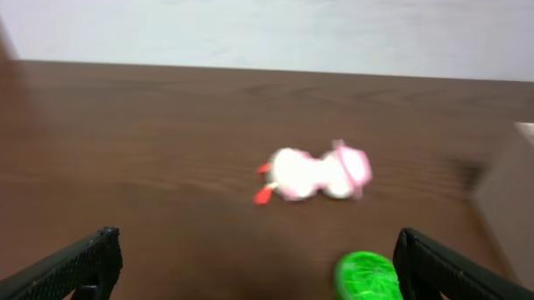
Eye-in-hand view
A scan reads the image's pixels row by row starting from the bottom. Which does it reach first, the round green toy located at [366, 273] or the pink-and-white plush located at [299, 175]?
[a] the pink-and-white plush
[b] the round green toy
b
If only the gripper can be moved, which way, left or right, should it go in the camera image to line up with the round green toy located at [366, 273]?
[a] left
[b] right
b
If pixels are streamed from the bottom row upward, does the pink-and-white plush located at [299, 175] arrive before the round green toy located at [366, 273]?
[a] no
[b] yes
a
